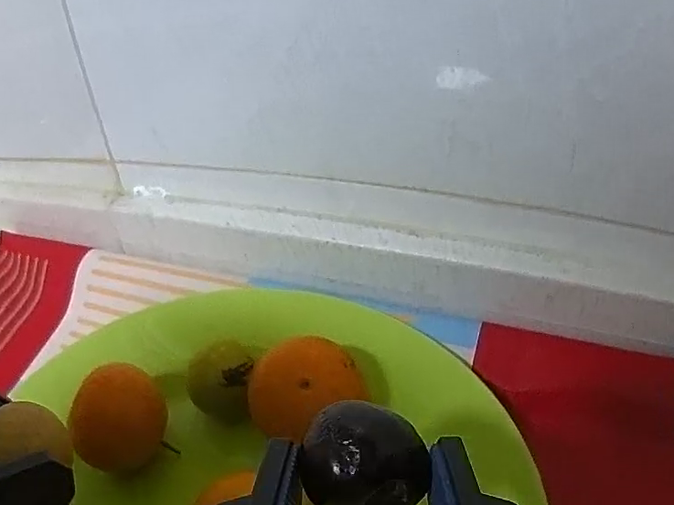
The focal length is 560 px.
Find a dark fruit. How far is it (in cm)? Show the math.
Location: (363, 459)
Edges: (298, 462), (430, 462)
Apparent size = 430 - 298 = 132 px
True size ≈ 2.7 cm
Distance from the camera = focal length * true size / apparent size = 560 * 2.7 / 132 = 11.5 cm
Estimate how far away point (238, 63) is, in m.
0.196
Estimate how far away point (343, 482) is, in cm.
10.8
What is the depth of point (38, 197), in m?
0.277
